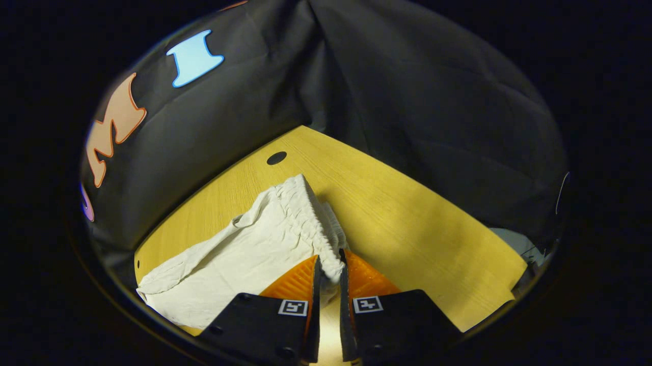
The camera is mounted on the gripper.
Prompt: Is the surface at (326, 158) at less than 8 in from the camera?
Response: No

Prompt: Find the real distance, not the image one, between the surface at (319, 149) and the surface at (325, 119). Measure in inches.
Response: 9.7 in

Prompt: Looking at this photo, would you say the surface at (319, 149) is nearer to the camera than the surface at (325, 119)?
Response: Yes

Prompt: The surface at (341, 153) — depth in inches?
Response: 13.8 in

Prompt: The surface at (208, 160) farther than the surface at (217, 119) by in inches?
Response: 2.4 in

